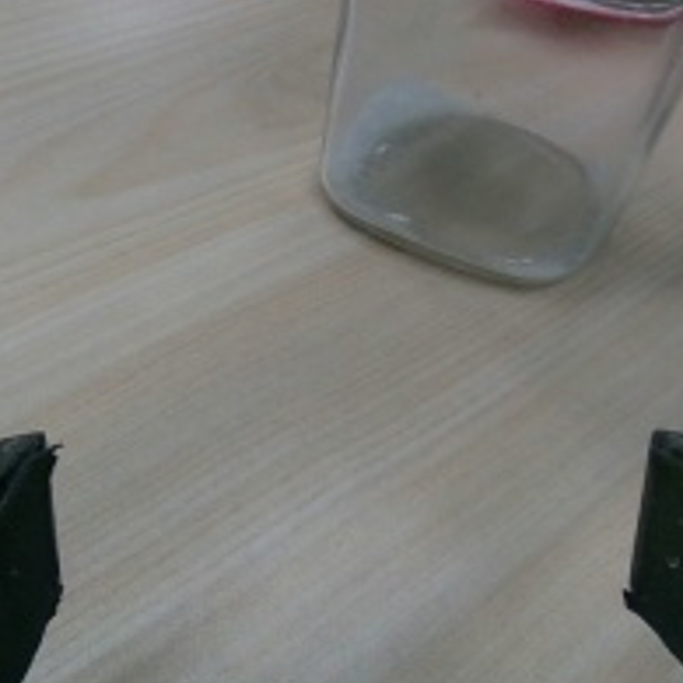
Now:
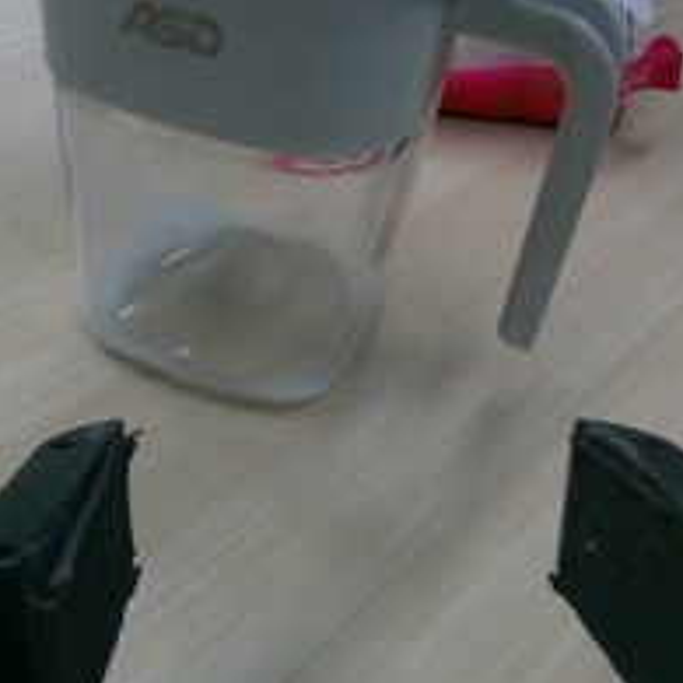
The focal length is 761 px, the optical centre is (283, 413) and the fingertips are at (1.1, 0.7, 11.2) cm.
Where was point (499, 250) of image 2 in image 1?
out of view
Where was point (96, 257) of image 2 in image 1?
[344, 122]
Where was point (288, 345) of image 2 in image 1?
[529, 227]
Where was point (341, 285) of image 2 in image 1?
[580, 174]
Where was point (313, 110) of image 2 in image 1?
out of view
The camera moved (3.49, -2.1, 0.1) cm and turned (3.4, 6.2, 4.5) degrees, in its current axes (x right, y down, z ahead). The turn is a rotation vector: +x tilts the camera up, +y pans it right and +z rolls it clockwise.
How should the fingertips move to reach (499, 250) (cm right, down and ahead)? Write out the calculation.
Match in image 1: out of view, so can't triangulate
Estimated depth ≈ 24.1 cm
Right of the camera = (x − centre x) × depth ÷ focal length = (499 − 283) × 24.1 ÷ 761 = 6.8 cm
Down from the camera = (y − centre y) × depth ÷ focal length = (250 − 413) × 24.1 ÷ 761 = -5.2 cm
Offset = (right, down, depth) − fingertips = (6.8, -5.2, 24.1) − (1.1, 0.7, 11.2) = (5.7, -5.9, 12.9) cm
Is that point where the fingertips would close? no
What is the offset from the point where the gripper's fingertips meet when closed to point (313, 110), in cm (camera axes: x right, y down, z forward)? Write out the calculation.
Match in image 1: out of view, so can't triangulate
Estimated depth ≈ 13.8 cm
Right of the camera = (x − centre x) × depth ÷ focal length = (313 − 283) × 13.8 ÷ 761 = 0.5 cm
Down from the camera = (y − centre y) × depth ÷ focal length = (110 − 413) × 13.8 ÷ 761 = -5.5 cm
Offset = (right, down, depth) − fingertips = (0.5, -5.5, 13.8) − (1.1, 0.7, 11.2) = (-0.6, -6.2, 2.6) cm
Is that point where the fingertips would close? no
